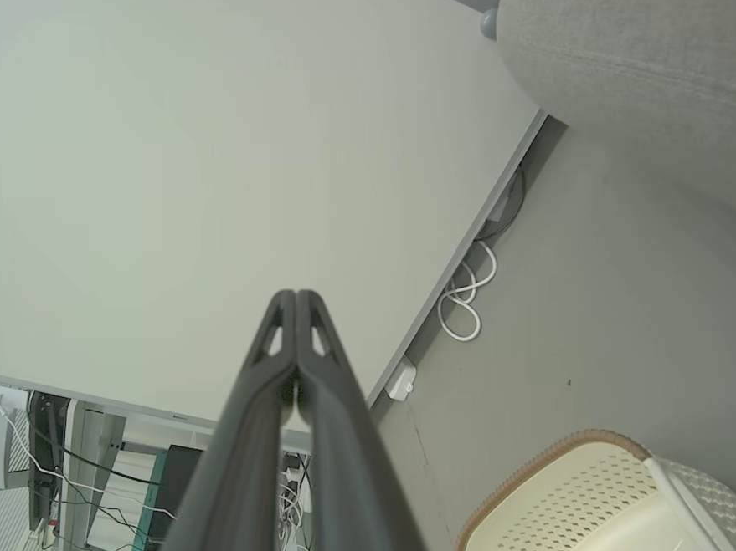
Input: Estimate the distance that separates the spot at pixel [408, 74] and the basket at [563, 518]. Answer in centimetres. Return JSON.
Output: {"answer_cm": 63.3}
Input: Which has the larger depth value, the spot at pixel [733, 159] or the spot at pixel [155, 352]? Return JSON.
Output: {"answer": "spot at pixel [155, 352]"}
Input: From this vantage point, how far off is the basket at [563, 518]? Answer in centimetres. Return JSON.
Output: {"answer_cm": 49.9}
